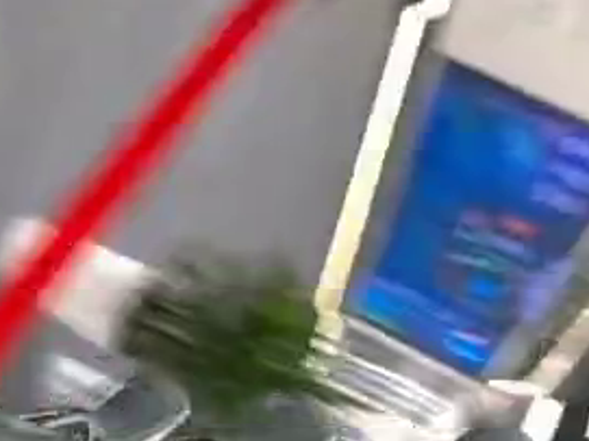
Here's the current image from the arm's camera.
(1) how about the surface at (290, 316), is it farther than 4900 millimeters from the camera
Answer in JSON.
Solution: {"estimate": false}
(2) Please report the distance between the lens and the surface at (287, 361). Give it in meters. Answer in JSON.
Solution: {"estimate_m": 2.663}
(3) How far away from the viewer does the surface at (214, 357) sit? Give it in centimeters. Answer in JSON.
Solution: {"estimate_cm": 270.4}
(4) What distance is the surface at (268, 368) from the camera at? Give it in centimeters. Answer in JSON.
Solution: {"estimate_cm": 266.6}
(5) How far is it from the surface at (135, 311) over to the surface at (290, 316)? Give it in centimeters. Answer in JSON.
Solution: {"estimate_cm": 47.4}
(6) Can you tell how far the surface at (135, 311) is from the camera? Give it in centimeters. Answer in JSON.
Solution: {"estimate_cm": 280.5}
